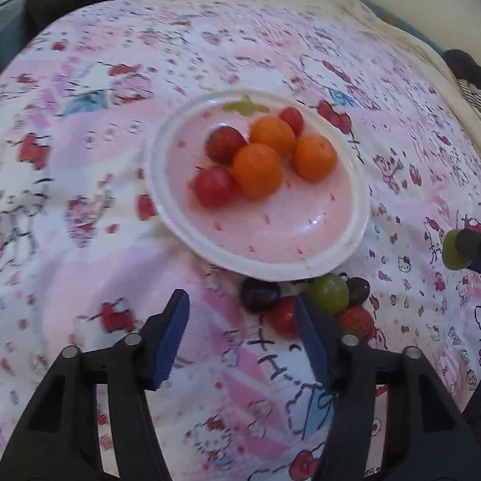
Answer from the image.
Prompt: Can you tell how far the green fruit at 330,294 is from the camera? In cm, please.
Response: about 14.7 cm

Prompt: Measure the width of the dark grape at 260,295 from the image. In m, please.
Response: about 0.026 m

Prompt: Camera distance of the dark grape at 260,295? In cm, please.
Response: about 14.2 cm

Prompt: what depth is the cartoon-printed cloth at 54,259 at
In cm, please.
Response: about 12.0 cm

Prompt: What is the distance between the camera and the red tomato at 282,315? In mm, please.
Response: about 141 mm

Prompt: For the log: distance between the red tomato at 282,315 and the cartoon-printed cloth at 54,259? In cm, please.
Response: about 16.3 cm

